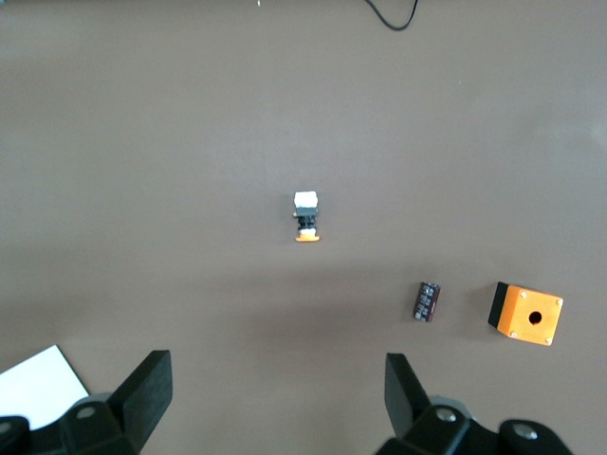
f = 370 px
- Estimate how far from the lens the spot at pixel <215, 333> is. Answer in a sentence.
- Its depth is about 62.8 centimeters.
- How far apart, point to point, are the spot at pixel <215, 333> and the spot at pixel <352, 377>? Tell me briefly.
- Roughly 24.9 centimeters.
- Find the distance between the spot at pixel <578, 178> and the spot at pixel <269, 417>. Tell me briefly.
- Best guess: 67.0 centimeters.
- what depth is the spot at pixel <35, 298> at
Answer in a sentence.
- Its depth is about 62.0 centimeters.
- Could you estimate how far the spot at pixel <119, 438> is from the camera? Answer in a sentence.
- It's about 9.9 centimeters away.
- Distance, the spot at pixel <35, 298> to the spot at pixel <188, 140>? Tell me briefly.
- Best guess: 37.6 centimeters.
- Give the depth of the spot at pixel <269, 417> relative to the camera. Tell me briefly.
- 64.1 centimeters from the camera.
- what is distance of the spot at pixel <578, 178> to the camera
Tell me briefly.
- Close to 61.4 centimeters.
